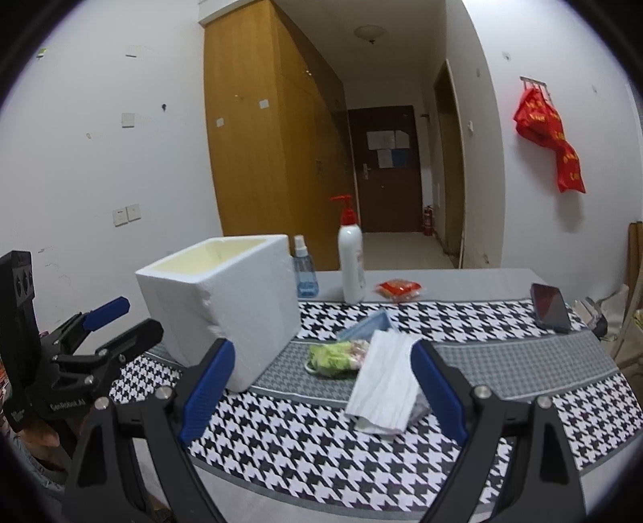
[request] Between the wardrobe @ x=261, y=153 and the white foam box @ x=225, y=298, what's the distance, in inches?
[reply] 56.0
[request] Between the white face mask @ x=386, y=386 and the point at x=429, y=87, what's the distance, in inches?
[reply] 134.8
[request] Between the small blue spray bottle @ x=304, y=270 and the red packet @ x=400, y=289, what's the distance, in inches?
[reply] 7.7
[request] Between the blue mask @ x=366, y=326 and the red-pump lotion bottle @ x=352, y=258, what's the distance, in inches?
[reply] 5.4
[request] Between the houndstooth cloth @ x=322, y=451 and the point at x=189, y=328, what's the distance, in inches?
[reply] 8.0
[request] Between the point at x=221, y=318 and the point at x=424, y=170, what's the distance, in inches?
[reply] 152.9
